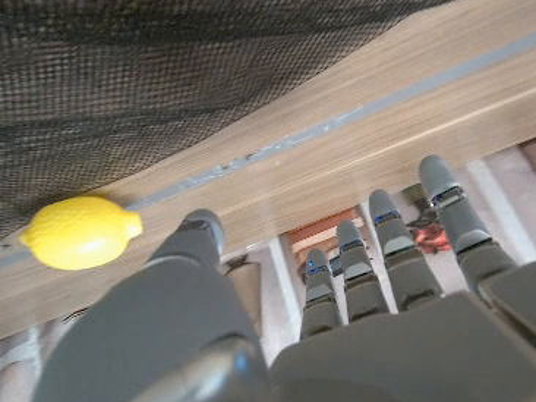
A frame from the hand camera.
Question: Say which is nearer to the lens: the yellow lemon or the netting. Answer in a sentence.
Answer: Between the netting and the yellow lemon, the nearer to the camera turns out to be the netting.

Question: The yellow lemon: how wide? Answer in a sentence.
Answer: A gripper closing on the yellow lemon needs an opening of about 2.3 inches.

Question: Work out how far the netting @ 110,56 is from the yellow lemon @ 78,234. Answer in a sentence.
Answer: The real-world distance between the netting @ 110,56 and the yellow lemon @ 78,234 is approximately 6.0 inches.

